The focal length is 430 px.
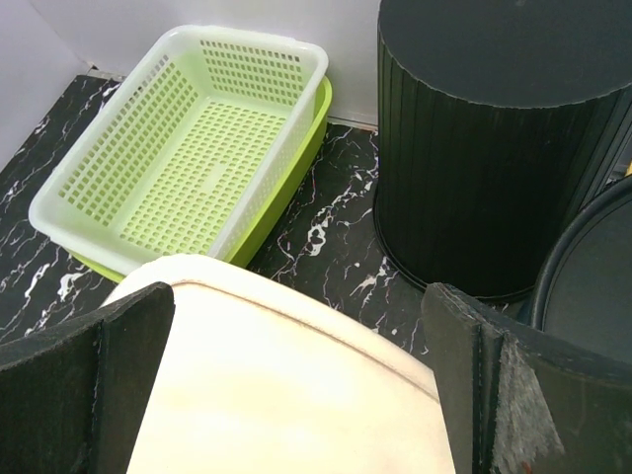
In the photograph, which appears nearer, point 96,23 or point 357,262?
point 357,262

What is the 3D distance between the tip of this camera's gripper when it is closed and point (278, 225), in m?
0.409

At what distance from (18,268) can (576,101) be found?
694mm

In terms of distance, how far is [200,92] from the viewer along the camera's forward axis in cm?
66.1

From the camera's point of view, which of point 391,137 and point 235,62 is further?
point 235,62

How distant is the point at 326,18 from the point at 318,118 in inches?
4.54

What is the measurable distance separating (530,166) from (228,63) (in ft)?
1.554

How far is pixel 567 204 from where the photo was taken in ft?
1.052

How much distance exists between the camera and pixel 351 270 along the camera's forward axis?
19.97 inches

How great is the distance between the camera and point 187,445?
0.833 ft

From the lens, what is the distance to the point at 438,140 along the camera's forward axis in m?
0.285

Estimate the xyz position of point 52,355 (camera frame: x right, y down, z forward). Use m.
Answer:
(-0.050, 0.022, 0.081)

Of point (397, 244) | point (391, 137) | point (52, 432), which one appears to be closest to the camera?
point (52, 432)

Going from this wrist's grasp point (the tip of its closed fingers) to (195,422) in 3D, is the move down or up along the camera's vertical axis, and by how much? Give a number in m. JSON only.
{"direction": "down", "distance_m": 0.093}

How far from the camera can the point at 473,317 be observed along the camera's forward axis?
0.106 m

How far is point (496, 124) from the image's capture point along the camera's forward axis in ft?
0.816

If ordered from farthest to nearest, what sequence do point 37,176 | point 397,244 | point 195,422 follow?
point 37,176 > point 397,244 > point 195,422

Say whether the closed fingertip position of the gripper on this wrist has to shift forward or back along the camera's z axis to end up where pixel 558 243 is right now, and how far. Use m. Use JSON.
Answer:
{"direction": "forward", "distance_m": 0.059}

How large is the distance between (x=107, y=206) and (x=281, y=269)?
0.258 m

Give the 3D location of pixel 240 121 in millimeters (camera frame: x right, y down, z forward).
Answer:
(-112, -170, 637)

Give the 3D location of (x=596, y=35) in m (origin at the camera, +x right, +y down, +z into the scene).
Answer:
(0.164, -0.118, 0.246)

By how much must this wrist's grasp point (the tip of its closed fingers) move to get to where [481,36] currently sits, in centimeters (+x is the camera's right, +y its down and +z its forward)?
(10.9, -14.3, 11.4)

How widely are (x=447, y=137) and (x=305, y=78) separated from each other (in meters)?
0.335

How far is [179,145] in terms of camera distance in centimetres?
63.9

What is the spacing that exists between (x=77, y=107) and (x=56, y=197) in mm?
304

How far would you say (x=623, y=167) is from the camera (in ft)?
1.603

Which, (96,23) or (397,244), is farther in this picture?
(96,23)
